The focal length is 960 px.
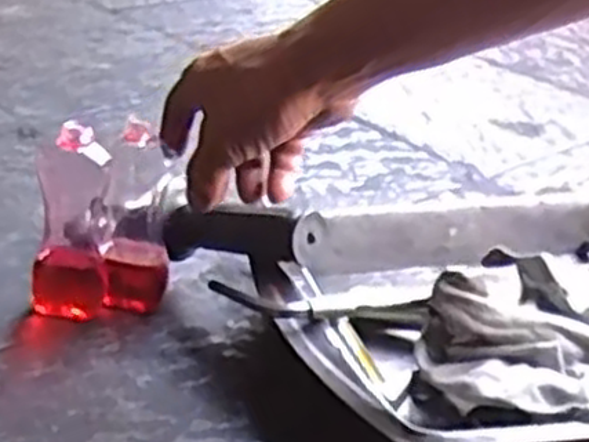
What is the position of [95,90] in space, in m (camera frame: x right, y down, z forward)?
(-0.202, -0.133, 0.964)

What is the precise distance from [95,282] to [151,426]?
128mm

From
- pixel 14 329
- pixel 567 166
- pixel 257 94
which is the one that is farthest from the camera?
pixel 567 166

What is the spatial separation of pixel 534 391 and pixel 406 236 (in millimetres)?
202

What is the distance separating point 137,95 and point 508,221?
413mm

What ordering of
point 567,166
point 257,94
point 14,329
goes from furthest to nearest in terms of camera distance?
point 567,166
point 14,329
point 257,94

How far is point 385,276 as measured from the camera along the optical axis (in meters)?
0.696

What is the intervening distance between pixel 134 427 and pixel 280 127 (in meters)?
0.183

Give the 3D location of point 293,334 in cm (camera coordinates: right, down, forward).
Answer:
(-0.1, 6.5, 55.0)

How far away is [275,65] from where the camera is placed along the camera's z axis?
1.655 ft

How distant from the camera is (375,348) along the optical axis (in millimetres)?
629

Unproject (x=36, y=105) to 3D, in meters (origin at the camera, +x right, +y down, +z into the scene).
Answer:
(-0.251, -0.113, 0.915)

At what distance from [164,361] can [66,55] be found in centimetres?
56.1

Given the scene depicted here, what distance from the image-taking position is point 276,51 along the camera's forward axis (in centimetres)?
50.4

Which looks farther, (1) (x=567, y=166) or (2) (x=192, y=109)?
(1) (x=567, y=166)

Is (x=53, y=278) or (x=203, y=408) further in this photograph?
(x=53, y=278)

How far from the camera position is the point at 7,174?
77.6cm

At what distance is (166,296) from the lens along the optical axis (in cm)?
63.3

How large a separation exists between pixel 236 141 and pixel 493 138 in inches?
19.35

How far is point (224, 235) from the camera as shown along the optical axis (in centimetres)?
62.2

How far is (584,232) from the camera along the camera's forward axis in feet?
2.481

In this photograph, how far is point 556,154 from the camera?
0.952m
